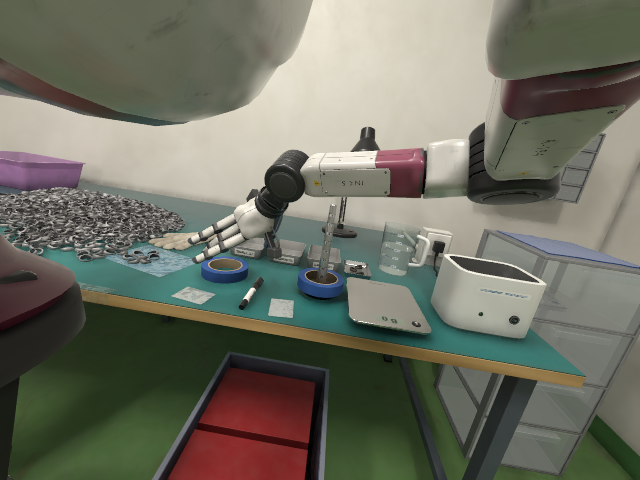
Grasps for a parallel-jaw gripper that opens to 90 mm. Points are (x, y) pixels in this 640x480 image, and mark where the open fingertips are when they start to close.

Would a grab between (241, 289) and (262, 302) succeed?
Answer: Yes

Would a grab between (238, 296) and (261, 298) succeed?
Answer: Yes

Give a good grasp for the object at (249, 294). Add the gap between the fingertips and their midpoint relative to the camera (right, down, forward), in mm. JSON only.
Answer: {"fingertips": [[241, 292], [262, 296]], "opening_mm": 46, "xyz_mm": [-151, 121, 606]}

